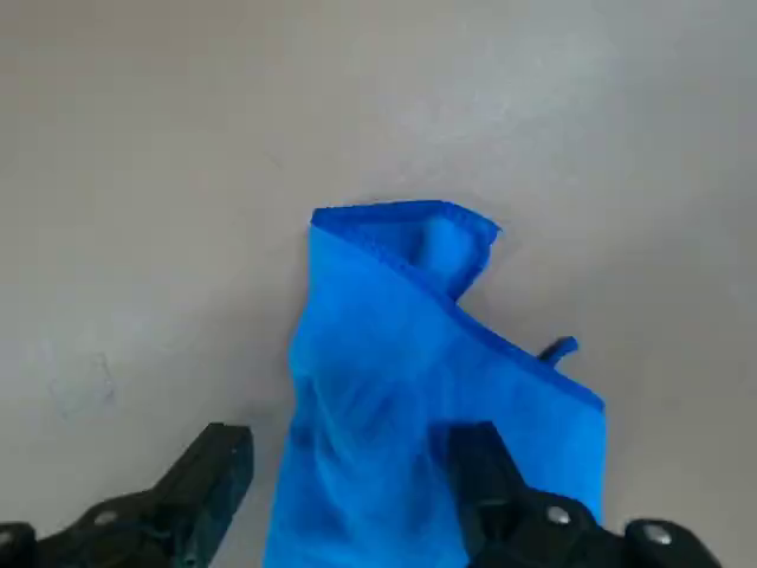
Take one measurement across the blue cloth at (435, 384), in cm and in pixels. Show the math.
Real span: about 10.4 cm
Opposite edges: (293, 384), (578, 384)
Span in pixels = 578 - 293 = 285 px
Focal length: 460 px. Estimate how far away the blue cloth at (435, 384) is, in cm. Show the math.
Depth = focal length * real span / span in pixels = 460 * 10.4 / 285 = 16.8 cm
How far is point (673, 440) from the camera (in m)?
0.199
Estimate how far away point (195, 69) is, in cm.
18.9
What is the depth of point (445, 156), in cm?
19.0
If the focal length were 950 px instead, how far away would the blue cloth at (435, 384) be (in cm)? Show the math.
Depth = focal length * real span / span in pixels = 950 * 10.4 / 285 = 34.7 cm
